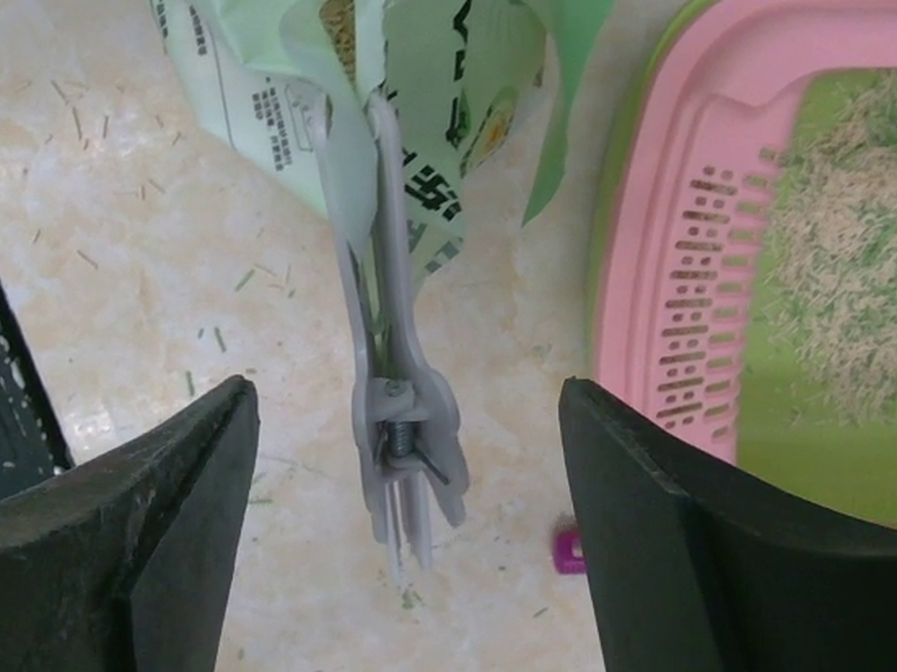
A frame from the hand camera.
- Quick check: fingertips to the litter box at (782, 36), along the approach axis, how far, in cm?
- Still 18.0 cm.
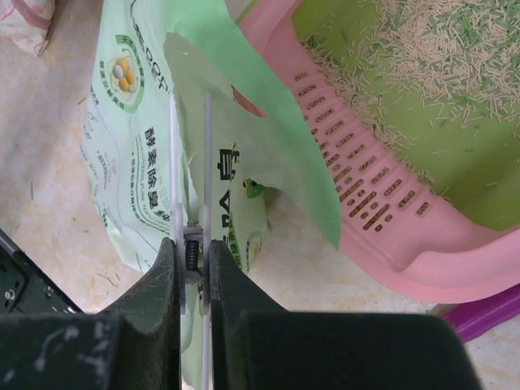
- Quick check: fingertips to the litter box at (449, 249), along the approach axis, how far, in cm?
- Still 4.0 cm.
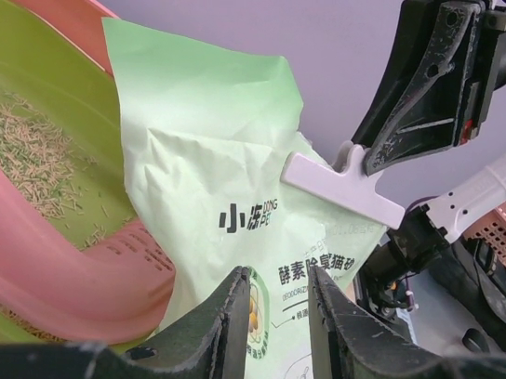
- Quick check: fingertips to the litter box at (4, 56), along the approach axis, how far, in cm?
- Still 32.8 cm.
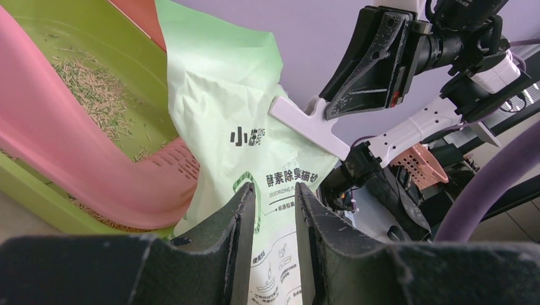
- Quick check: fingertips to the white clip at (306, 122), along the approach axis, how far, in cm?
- Still 12.2 cm.
